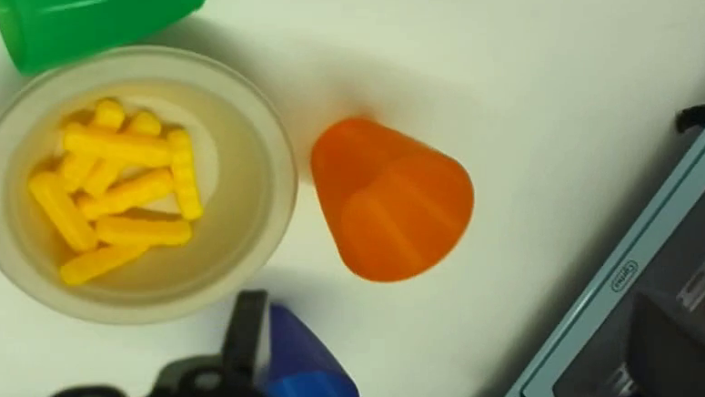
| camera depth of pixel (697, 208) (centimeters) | 46.6 |
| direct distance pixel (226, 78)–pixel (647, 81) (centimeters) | 30.4 |
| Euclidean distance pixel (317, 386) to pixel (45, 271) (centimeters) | 15.5 |
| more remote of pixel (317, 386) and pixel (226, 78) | pixel (317, 386) |
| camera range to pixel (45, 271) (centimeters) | 32.8 |
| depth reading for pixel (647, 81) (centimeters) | 47.1 |
